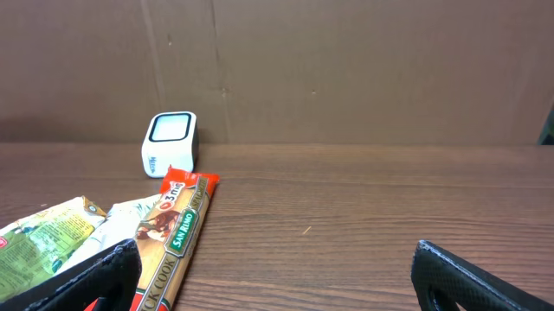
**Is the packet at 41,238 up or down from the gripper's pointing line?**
It's down.

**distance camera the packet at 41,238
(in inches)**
It's 11.0 in away.

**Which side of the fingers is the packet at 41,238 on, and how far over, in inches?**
9.3 in left, more or less.

